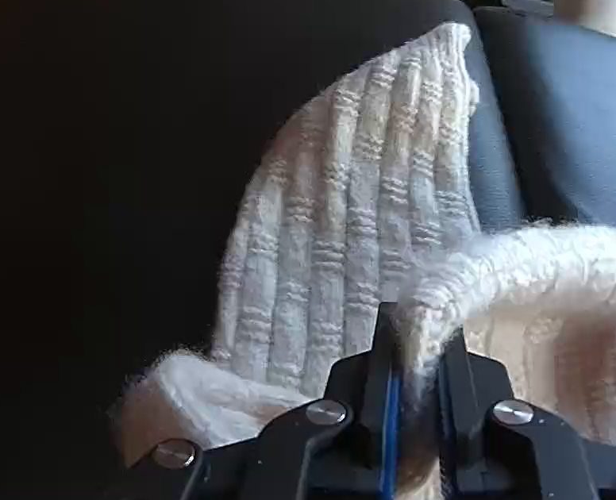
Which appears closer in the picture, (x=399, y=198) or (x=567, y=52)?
(x=399, y=198)

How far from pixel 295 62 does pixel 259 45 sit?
31 millimetres

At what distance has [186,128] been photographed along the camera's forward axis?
260mm

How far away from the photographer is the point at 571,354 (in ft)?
0.59

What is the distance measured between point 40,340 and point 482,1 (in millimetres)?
690

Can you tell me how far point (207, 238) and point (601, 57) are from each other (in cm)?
36.3

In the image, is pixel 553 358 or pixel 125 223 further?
pixel 125 223

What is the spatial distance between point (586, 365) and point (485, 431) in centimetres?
12.9

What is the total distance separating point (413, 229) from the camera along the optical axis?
216 mm

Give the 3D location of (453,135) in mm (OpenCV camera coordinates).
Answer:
(74, -59, 236)

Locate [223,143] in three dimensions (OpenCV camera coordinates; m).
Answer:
(-0.047, -0.056, 0.256)

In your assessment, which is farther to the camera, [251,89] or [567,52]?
[567,52]

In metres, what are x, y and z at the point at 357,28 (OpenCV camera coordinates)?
(0.032, -0.163, 0.329)

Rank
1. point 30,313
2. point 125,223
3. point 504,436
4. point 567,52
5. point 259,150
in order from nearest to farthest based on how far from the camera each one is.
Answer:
point 504,436, point 30,313, point 125,223, point 259,150, point 567,52

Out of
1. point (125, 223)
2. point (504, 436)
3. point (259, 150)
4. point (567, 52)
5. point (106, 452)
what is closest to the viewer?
point (504, 436)

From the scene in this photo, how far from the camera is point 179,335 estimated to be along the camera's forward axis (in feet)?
0.64

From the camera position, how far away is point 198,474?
7.5 centimetres

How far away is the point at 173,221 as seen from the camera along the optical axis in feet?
0.74

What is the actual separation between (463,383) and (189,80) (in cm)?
25.5

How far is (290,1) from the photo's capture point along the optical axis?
0.34 meters

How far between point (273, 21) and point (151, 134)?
5.43 inches

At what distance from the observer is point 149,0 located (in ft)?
1.10

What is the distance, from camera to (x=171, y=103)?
27.1cm
